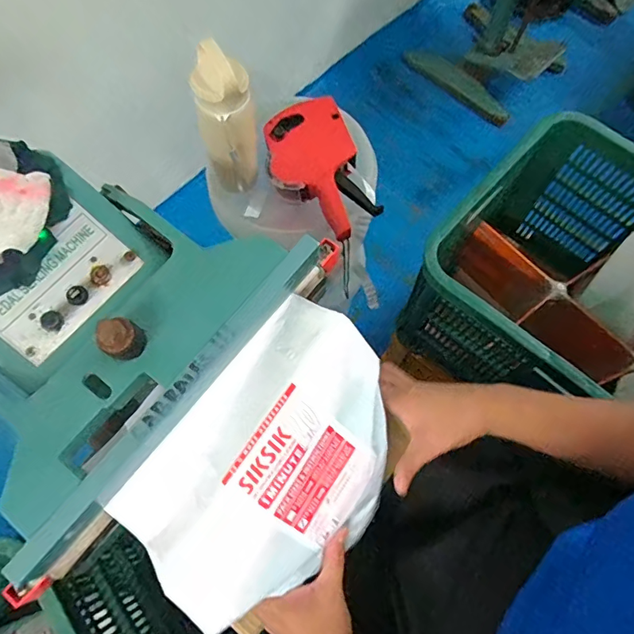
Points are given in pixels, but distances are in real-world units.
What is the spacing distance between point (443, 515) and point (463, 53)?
1.457 meters

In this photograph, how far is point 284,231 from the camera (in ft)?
2.156

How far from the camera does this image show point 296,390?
14.49 inches

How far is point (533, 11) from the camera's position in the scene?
4.889 ft

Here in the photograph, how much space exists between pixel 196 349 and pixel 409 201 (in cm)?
103.9

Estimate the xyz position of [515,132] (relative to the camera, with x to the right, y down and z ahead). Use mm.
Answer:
(592, -548, 1364)

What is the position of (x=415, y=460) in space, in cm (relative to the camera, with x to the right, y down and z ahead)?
(9.3, 13.6, 43.4)

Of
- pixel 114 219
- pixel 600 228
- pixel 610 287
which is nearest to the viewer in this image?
pixel 114 219

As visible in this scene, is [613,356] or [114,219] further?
[613,356]

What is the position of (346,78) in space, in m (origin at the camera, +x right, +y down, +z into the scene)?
(0.088, -0.709, 1.366)

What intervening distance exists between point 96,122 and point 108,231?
3.036 ft

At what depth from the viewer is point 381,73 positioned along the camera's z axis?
141.1 centimetres

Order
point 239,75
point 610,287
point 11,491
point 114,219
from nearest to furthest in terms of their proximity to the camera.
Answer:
point 11,491 → point 114,219 → point 239,75 → point 610,287

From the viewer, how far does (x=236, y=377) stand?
0.443 metres

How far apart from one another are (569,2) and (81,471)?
1.894 m

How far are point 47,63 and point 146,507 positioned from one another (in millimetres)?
1132

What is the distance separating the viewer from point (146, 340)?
38.6 cm

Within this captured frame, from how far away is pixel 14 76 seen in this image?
41.61 inches

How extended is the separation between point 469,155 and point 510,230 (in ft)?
1.716

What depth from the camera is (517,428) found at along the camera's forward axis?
1.369 ft

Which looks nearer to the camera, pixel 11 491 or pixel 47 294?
pixel 11 491

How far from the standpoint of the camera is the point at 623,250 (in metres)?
0.635

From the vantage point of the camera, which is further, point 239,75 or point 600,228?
point 600,228
